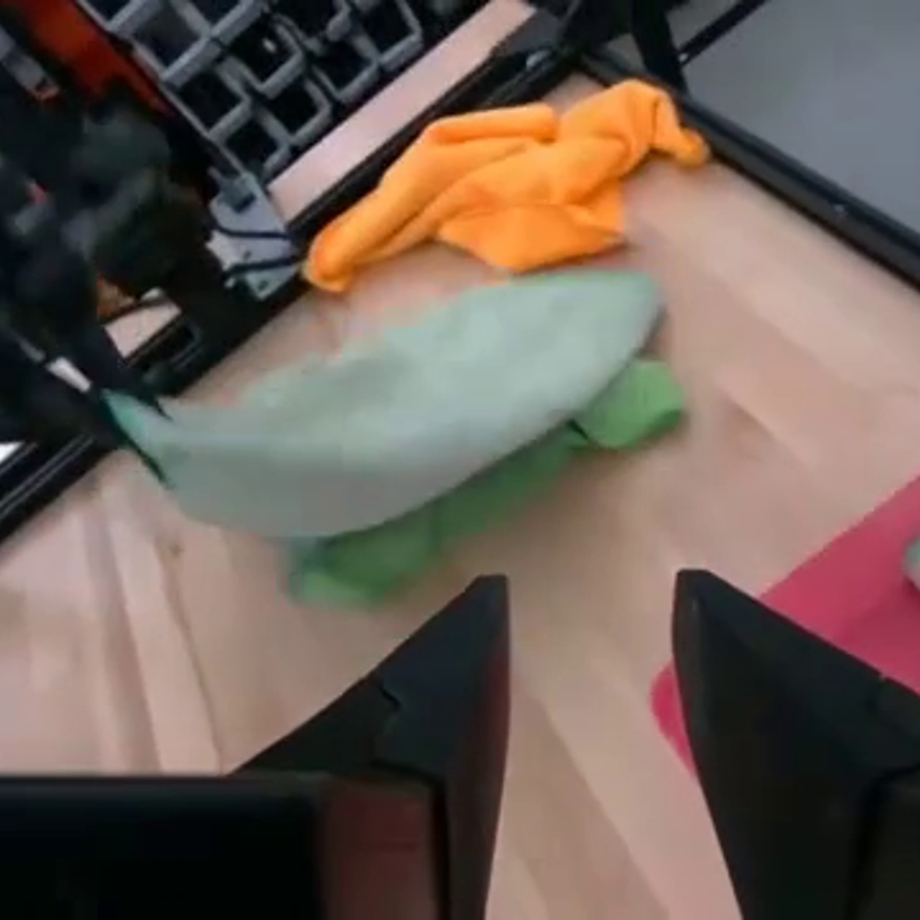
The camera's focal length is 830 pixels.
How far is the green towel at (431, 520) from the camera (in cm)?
53.4
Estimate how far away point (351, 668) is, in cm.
49.8
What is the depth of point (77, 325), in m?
0.305
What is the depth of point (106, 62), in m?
2.118
